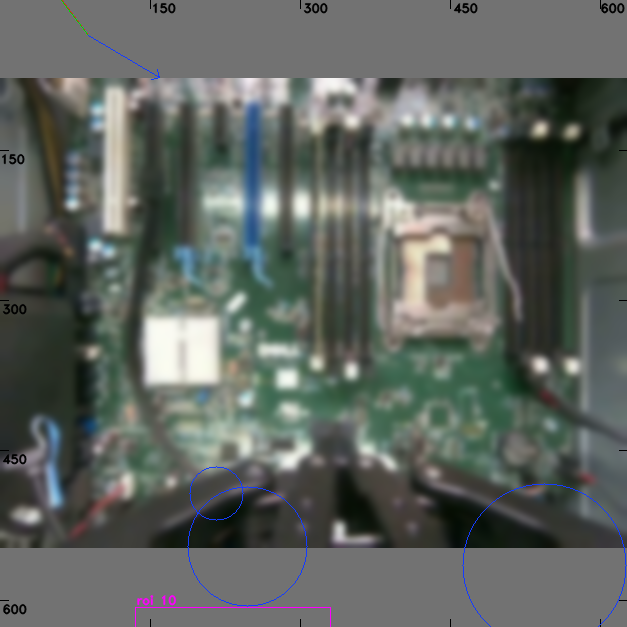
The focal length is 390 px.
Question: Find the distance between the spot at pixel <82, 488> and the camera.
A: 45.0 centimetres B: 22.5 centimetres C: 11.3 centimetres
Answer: B

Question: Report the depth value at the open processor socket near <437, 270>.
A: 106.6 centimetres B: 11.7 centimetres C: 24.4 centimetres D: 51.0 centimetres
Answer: C

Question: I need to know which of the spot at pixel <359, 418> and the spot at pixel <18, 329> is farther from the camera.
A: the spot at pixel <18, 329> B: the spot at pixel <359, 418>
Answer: B

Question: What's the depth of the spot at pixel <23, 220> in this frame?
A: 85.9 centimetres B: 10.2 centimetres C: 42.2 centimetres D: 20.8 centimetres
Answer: D

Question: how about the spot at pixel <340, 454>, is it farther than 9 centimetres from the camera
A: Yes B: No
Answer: A

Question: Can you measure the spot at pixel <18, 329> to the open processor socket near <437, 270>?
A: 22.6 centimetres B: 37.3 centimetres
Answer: A

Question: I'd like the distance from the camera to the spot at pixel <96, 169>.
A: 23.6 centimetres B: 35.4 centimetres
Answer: A

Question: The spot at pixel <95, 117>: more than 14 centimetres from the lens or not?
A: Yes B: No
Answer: A

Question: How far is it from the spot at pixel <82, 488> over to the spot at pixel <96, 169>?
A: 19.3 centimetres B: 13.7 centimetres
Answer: A

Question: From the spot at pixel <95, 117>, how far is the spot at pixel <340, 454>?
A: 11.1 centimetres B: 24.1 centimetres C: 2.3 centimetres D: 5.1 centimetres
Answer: B

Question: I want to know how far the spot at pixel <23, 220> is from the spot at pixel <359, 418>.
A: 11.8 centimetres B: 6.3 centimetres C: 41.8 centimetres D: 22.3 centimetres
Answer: D

